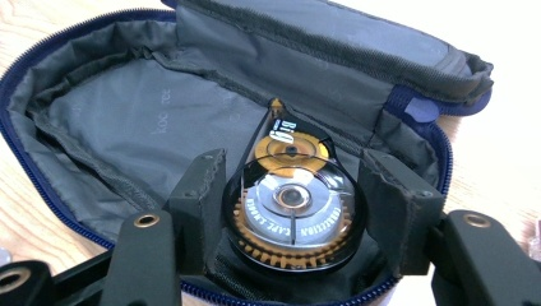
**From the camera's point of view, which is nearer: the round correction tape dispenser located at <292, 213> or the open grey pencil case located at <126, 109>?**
the round correction tape dispenser

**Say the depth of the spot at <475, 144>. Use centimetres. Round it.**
around 15 centimetres

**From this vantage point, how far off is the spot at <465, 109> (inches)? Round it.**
around 5 inches

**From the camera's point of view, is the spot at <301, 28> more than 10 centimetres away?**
yes

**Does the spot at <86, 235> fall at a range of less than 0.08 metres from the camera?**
no

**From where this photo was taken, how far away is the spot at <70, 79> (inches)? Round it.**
around 7 inches

